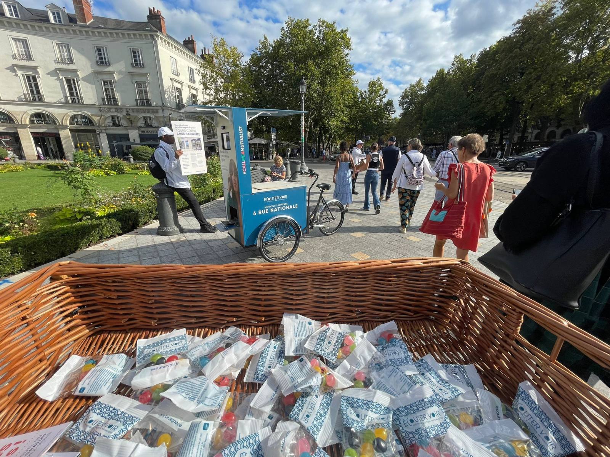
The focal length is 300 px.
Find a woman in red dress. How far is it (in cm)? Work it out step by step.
Location: (471, 194)
Edges: (460, 258), (476, 133)
Span in pixels = √((476 − 460)² + (258 − 133)²) = 126 px
Actual span ≈ 117.6 cm
Distance = focal length × actual span / span in pixels = 300 × 117.6 / 126 = 280.0 cm
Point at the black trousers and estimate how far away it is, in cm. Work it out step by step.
Location: (191, 203)
Edges: (180, 187), (205, 222)
Span in pixels = √((205 − 180)² + (222 − 187)²) = 43 px
Actual span ≈ 68.1 cm
Distance = focal length × actual span / span in pixels = 300 × 68.1 / 43 = 475.1 cm
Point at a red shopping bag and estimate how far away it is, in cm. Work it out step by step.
Location: (447, 214)
Edges: (437, 235), (463, 165)
Span in pixels = √((463 − 437)² + (235 − 165)²) = 75 px
Actual span ≈ 71.3 cm
Distance = focal length × actual span / span in pixels = 300 × 71.3 / 75 = 285.2 cm
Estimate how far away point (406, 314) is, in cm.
188.4
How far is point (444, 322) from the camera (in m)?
1.847
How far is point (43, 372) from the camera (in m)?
1.495
